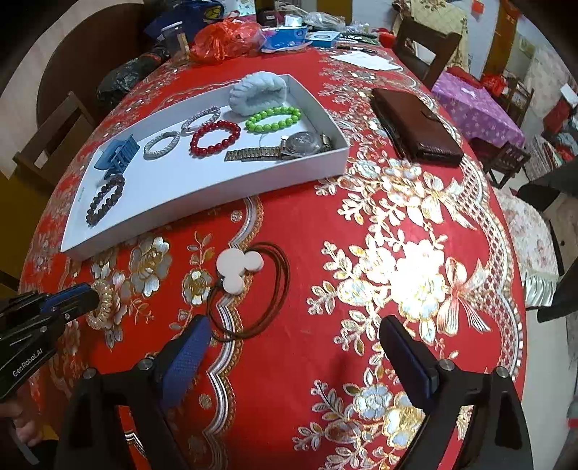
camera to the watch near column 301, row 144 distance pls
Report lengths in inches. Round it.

around 8 in

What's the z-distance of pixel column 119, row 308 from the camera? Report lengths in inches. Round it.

around 6 in

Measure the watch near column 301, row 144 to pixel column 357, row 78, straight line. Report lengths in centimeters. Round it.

around 28 cm

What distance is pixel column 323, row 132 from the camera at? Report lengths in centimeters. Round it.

around 21 cm

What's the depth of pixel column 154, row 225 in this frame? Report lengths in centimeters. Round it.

around 19 cm

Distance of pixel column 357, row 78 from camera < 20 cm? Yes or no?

no

